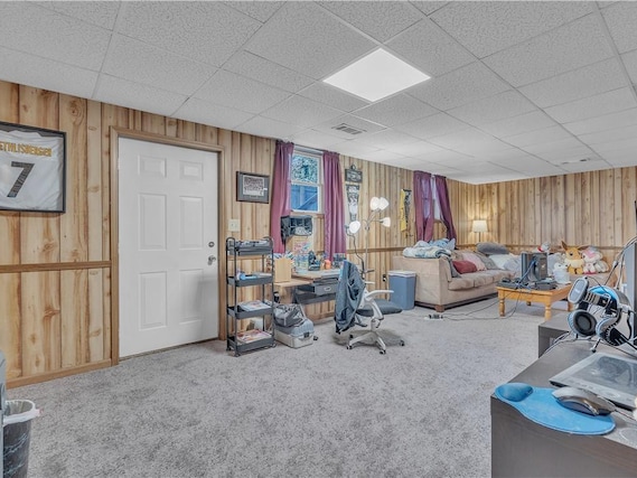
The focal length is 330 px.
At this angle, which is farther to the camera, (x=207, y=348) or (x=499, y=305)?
(x=499, y=305)

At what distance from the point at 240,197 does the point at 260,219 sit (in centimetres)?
37

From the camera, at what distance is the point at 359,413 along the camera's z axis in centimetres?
218

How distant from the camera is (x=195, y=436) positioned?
6.56 ft

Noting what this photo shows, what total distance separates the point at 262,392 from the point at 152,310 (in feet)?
5.29

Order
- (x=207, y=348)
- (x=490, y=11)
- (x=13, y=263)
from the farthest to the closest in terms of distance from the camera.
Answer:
(x=207, y=348) → (x=13, y=263) → (x=490, y=11)

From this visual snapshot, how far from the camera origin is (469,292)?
5.37 m

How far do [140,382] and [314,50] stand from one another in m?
2.83

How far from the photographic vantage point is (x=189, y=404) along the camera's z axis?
92.9 inches

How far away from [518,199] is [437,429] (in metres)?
6.89

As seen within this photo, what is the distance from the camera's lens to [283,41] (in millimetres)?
2124

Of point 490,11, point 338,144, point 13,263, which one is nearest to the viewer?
point 490,11

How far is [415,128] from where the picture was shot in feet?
12.3

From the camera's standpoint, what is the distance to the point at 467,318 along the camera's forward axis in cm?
460

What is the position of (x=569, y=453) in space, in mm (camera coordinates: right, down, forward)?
(524, 448, 677)

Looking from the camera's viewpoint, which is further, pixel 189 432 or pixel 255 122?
pixel 255 122

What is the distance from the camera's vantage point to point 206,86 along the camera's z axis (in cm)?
275

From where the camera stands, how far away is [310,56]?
2283 mm

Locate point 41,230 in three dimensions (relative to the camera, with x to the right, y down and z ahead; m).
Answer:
(-2.26, -0.07, 2.84)

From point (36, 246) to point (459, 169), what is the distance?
6032mm

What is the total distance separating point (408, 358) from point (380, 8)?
9.04 ft

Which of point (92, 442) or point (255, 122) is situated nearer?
point (92, 442)

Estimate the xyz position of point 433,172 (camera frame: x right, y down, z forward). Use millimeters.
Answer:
(2260, -1289, 6442)
